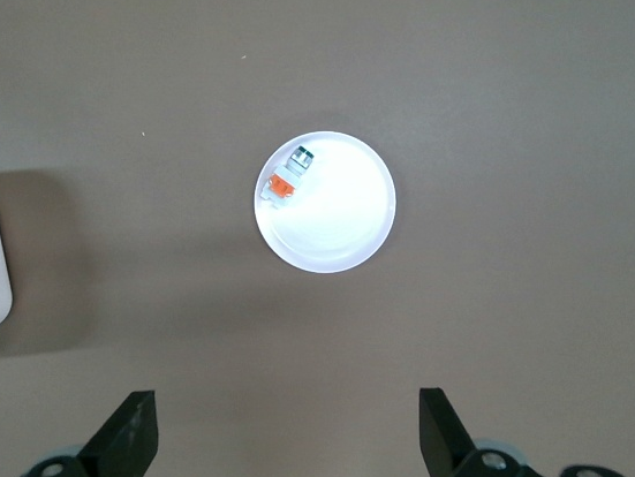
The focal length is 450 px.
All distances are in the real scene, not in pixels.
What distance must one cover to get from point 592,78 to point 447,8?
0.687ft

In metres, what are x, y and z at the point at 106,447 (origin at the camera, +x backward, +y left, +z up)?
(-0.114, 0.054, -0.054)

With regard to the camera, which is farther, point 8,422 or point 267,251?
point 8,422

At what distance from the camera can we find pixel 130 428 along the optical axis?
5.04 inches

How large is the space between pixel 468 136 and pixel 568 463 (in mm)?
494

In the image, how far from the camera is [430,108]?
0.580 meters

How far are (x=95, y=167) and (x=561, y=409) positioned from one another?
734mm

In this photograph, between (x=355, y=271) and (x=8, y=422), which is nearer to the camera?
(x=355, y=271)

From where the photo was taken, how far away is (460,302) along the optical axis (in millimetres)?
614

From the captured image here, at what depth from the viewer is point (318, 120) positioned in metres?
0.586

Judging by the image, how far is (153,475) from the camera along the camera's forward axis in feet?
2.165

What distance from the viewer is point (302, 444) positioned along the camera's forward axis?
0.648 metres

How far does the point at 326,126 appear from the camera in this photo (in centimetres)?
58.7

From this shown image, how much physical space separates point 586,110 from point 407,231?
279mm

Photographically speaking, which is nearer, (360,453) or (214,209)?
(214,209)

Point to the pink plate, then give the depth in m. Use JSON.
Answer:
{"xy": [342, 234], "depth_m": 0.603}

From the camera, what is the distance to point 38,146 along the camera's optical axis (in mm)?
598

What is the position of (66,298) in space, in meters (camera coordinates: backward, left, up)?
(-0.626, 0.355, -0.085)
